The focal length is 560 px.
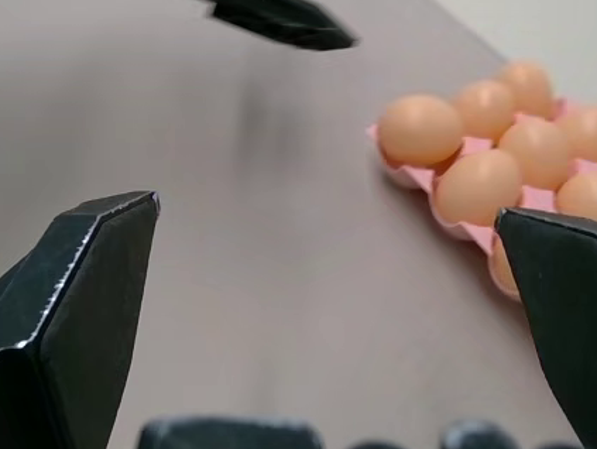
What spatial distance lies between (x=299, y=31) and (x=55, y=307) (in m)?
0.24

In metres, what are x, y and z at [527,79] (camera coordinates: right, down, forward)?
(0.145, -0.092, 0.344)

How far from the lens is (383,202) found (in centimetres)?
32.7

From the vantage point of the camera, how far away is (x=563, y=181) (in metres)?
0.30

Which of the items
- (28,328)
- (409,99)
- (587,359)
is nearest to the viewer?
(28,328)

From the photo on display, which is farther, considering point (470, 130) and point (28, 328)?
point (470, 130)

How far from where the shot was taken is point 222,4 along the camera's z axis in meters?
0.27

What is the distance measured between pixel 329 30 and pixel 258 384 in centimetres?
17.4

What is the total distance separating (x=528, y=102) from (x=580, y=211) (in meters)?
0.09

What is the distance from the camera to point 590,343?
78 mm

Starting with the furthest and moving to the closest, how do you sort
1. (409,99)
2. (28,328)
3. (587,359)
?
(409,99), (587,359), (28,328)

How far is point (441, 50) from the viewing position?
0.42 m

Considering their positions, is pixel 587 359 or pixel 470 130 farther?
pixel 470 130

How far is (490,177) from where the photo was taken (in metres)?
0.29

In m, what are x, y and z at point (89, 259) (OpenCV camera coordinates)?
(-0.026, 0.004, 0.069)

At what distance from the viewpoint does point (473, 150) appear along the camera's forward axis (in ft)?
1.04

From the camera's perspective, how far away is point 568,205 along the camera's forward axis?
28.7cm

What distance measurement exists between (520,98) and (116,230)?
0.32 m

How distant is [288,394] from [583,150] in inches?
8.59

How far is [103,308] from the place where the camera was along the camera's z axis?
0.07 metres

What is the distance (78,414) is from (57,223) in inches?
0.95

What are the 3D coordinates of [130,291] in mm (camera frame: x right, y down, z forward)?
(-26, 10, 87)

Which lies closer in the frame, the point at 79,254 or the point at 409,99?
the point at 79,254
